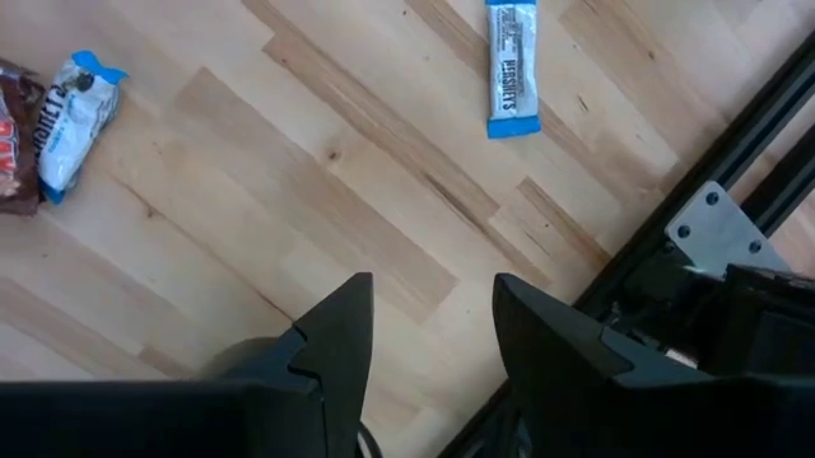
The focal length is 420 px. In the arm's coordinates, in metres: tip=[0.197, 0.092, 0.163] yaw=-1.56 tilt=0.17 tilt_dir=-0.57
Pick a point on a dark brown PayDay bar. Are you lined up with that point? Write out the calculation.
Dark brown PayDay bar: pixel (21, 90)
Spot straight below the gripper: (396, 198)
Error right in the picture ≈ -0.201 m
Error up in the picture ≈ 0.065 m
Picture right, in the arm's axes = (cos(yaw), sin(yaw)) = (cos(-1.56), sin(-1.56)) = (0.011, -1.000)
Picture up, in the arm's axes = (-sin(yaw), cos(yaw)) = (1.000, 0.011)
Move = error right * picture right + error up * picture up = -0.201 * (0.011, -1.000) + 0.065 * (1.000, 0.011) = (0.063, 0.202) m
Goal = tip + move = (0.197, 0.092) + (0.063, 0.202) = (0.260, 0.294) m
Distance to move = sqrt(0.063^2 + 0.202^2) = 0.212 m
Lined up (within 0.02 m)? 0.212 >= 0.02, so no
